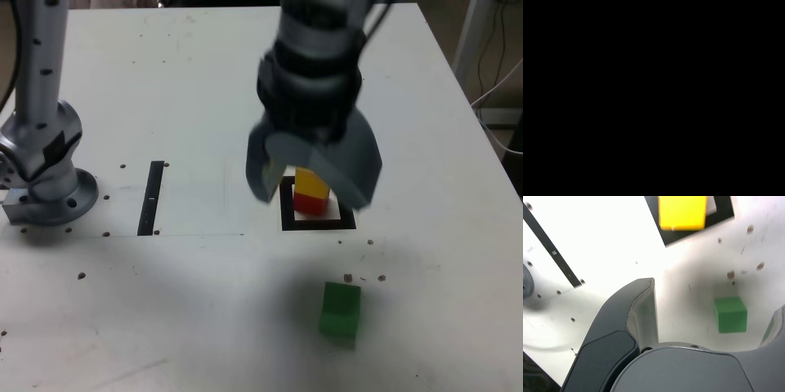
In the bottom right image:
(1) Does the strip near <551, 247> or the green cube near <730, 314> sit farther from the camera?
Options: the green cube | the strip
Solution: the strip
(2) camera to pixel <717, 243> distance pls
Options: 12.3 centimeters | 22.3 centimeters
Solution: 22.3 centimeters
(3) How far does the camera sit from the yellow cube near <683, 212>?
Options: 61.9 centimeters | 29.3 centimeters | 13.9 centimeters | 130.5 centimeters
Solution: 13.9 centimeters
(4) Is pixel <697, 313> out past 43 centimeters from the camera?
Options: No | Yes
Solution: No
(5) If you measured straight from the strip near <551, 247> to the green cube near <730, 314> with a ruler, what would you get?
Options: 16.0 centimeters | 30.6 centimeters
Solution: 30.6 centimeters
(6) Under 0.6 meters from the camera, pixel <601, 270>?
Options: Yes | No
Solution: Yes
